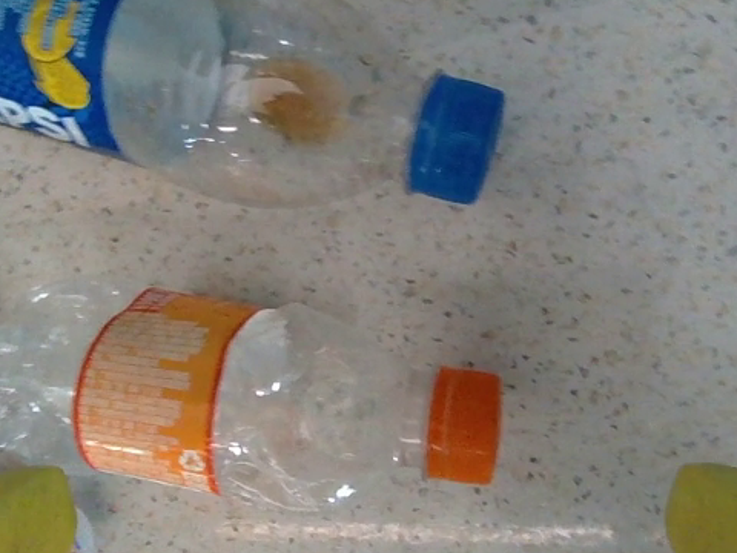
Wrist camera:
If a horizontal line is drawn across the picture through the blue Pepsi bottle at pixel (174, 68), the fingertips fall below it.
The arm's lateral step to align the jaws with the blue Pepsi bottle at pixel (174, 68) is 5 cm left.
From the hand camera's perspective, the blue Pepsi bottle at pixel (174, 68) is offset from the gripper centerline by 5 cm up.
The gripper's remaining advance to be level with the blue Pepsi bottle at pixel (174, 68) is 8 cm.
